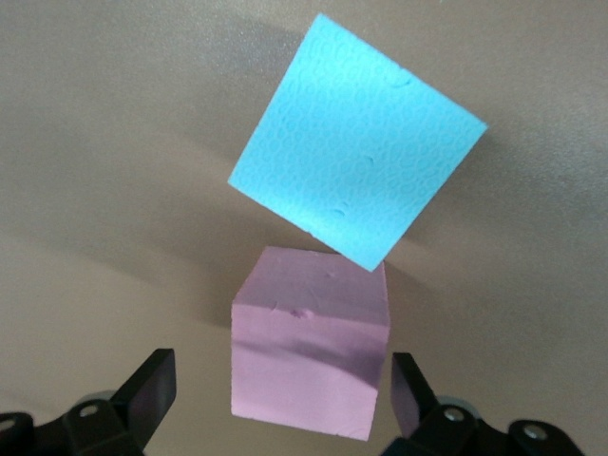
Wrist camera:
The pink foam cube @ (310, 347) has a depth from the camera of 15 cm.
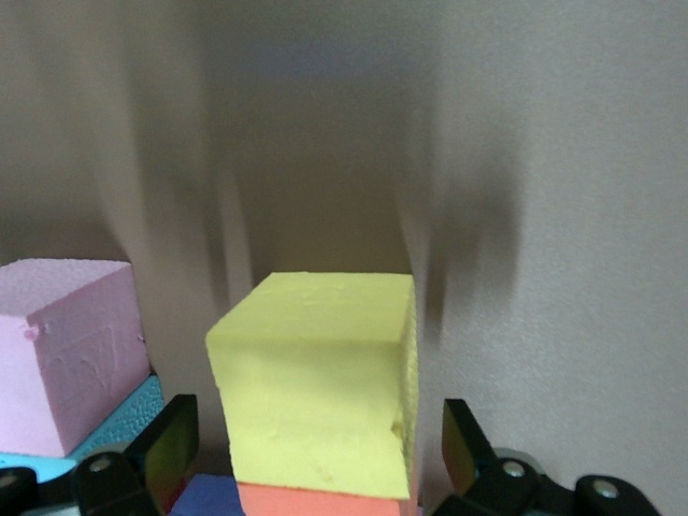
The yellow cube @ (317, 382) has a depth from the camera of 13 cm.
